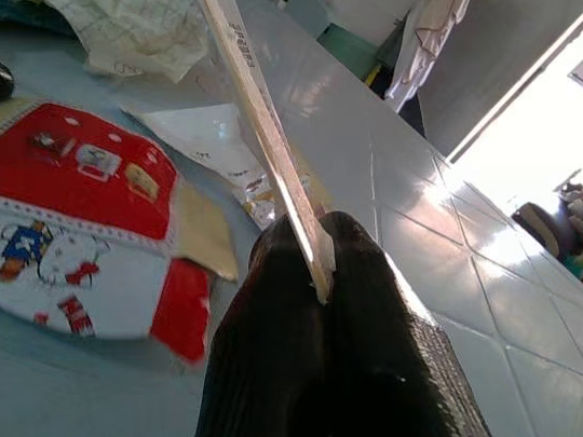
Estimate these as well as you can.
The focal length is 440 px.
Which is farther from the spot the photo was taken from, point x=65, y=169 or point x=438, y=186?
point x=438, y=186
Which is farther from the spot the photo was taken from, point x=504, y=249 or point x=170, y=122?
point x=504, y=249
Which is farther from the spot the photo was taken from, point x=75, y=258 or point x=105, y=142?
point x=105, y=142
how far away is point x=121, y=390 from point x=75, y=258
Use cm. Leave out the unit.
4.9
How far is point x=121, y=390 from me, looking through this camera? Use cm. Leave out the unit.
13.3
